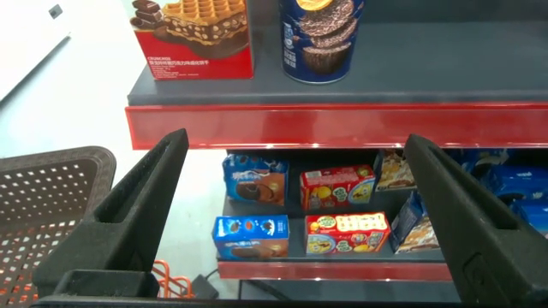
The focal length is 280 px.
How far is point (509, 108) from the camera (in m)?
0.224
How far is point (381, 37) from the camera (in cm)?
28.8
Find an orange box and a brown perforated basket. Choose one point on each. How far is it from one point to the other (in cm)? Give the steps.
Orange box: at (347, 232), depth ≈ 46.1 cm
Brown perforated basket: at (56, 183), depth ≈ 26.9 cm
Gap in the image plane ≈ 34.8 cm
Depth gap = 46.1 - 26.9 = 19.2 cm
Straight-line distance = √(gap in the image plane² + depth gap²) = √(34.8² + 19.2²) = 39.7 cm
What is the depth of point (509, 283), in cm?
6.9
